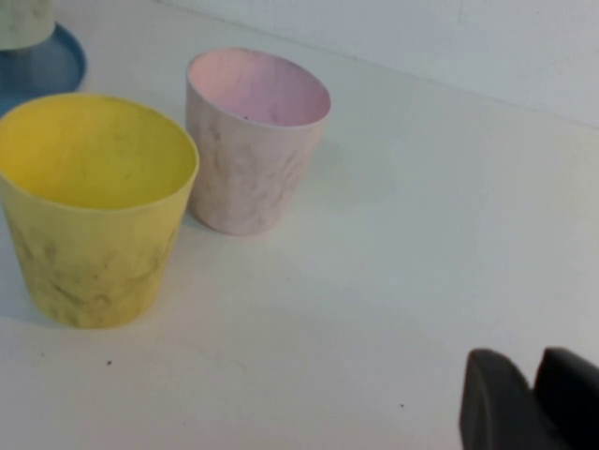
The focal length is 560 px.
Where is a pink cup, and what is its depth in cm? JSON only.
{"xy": [256, 112], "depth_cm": 35.9}
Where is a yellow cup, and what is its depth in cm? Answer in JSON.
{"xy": [98, 171], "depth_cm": 27.0}
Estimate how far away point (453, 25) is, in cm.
57.1
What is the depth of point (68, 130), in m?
0.252
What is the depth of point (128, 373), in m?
0.260
